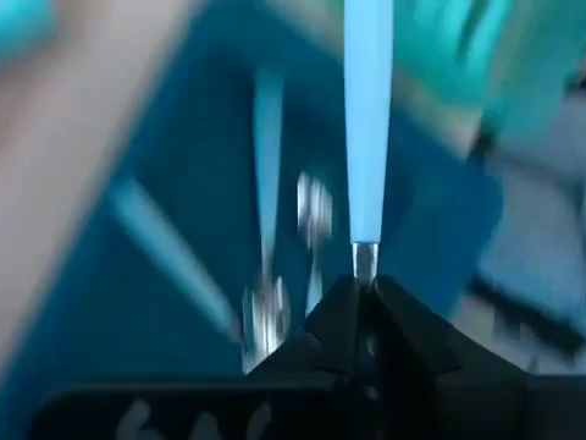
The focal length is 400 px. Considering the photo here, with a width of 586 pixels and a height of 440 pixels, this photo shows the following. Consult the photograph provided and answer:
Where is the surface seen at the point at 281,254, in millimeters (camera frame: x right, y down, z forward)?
(-6, 21, 243)

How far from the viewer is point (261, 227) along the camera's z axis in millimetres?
234

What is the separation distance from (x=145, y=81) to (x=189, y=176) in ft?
0.17

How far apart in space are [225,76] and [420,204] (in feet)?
0.47

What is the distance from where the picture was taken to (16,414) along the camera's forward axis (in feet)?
0.69

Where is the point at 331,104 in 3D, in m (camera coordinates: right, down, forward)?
(0.023, -0.067, 0.228)

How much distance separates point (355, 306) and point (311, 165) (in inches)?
6.36

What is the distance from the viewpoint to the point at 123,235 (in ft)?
0.69

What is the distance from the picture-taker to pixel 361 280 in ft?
0.32

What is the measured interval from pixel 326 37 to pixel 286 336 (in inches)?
7.11

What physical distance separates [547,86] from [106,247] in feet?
0.92

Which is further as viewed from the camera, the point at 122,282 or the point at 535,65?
the point at 535,65

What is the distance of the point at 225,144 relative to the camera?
8.56 inches

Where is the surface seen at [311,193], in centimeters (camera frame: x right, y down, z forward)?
(1.2, -1.6, 24.1)

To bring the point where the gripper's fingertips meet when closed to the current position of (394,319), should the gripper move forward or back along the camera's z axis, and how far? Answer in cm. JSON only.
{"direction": "back", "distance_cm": 3.2}

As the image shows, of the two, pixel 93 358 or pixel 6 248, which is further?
pixel 93 358

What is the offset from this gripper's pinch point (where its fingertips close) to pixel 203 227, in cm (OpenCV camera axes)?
(-6.9, -1.6, 11.5)

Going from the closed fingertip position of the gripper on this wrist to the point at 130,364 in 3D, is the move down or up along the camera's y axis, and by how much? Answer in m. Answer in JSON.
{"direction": "down", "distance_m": 0.060}

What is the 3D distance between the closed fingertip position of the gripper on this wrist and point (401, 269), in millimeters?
143

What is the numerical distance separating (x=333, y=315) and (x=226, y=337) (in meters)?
0.18

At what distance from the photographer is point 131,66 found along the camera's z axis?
19.7 centimetres

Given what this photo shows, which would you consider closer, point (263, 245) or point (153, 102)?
point (153, 102)

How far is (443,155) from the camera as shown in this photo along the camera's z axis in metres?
0.22

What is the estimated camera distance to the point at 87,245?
8.11 inches

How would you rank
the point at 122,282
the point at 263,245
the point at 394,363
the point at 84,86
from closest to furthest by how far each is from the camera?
the point at 394,363 → the point at 84,86 → the point at 122,282 → the point at 263,245

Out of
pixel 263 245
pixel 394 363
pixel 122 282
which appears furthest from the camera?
pixel 263 245

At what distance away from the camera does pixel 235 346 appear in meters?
0.25
